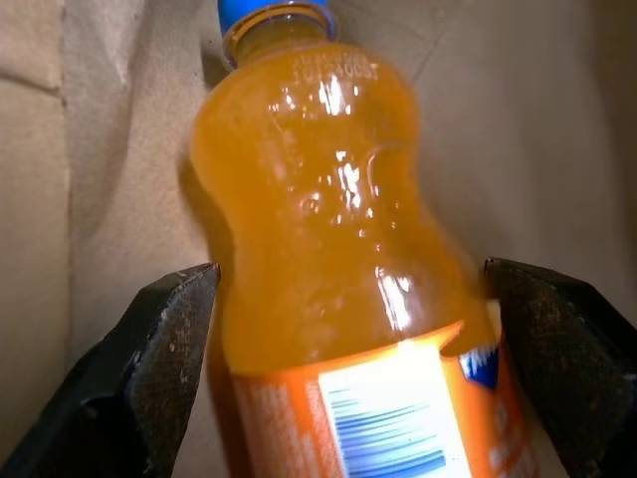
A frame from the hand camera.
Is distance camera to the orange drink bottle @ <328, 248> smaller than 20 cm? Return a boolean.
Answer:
true
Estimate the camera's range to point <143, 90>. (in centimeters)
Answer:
10.9 cm
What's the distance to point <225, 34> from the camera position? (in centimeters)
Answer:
10.0 cm
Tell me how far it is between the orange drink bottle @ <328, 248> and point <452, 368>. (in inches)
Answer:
1.3 in
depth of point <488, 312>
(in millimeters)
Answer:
81 mm
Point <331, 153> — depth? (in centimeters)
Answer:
8.6 cm
